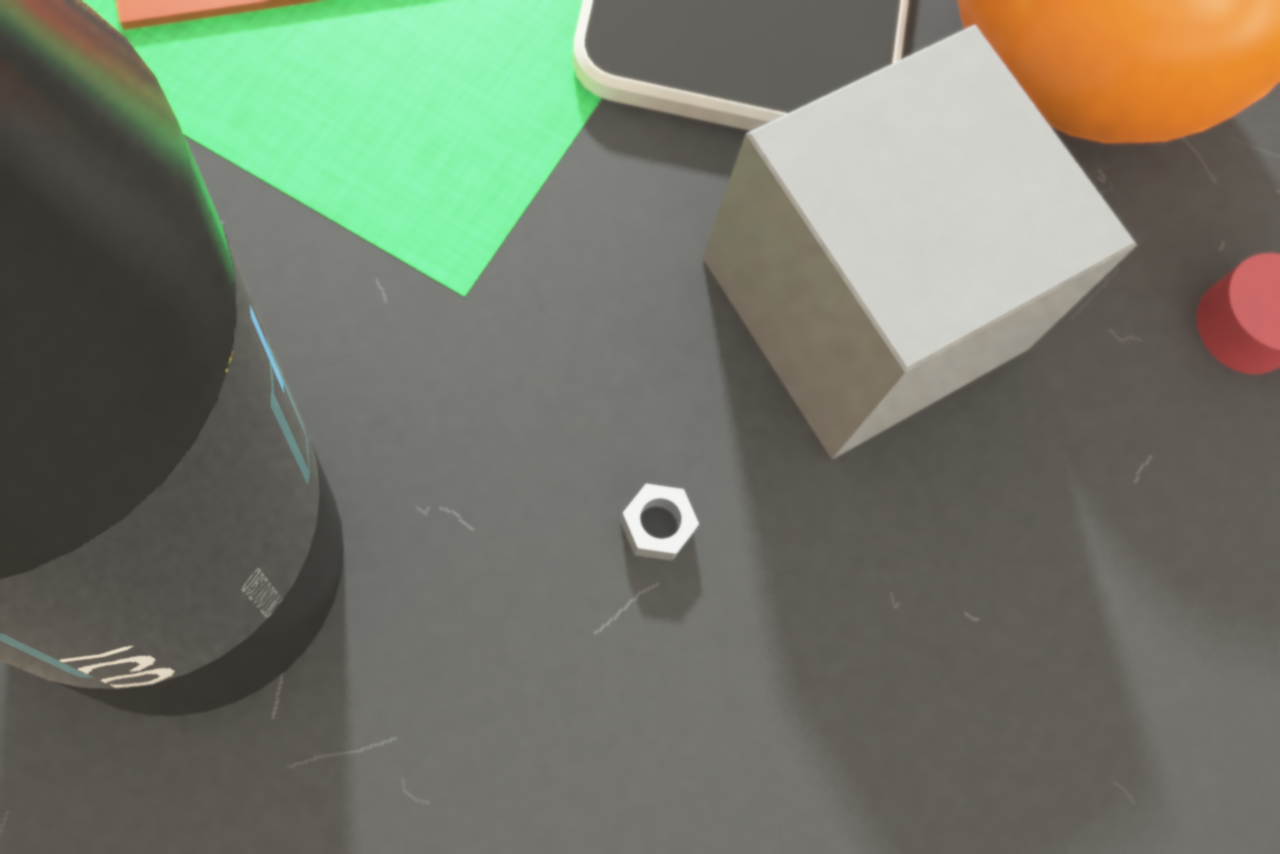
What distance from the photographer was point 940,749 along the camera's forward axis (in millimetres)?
254

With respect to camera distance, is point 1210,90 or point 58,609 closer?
point 58,609

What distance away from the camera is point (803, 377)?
0.862ft

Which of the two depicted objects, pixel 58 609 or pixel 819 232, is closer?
pixel 58 609

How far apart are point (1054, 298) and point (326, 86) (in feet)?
0.519

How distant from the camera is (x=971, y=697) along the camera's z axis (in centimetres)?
25.8

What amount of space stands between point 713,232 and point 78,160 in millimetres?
173

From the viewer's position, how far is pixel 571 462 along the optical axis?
0.264m

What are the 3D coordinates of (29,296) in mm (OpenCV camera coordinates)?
(-49, -10, 105)

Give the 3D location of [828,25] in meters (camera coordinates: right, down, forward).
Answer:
(0.042, -0.090, 0.294)

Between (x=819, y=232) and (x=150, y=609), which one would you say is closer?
(x=150, y=609)

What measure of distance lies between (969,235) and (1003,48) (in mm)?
60

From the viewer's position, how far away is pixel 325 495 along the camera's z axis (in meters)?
0.227

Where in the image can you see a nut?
[668, 502]

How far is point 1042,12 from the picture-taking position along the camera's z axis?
0.256m

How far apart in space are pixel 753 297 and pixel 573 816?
0.350 ft

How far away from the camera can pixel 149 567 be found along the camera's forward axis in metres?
0.153

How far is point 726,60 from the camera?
288 millimetres
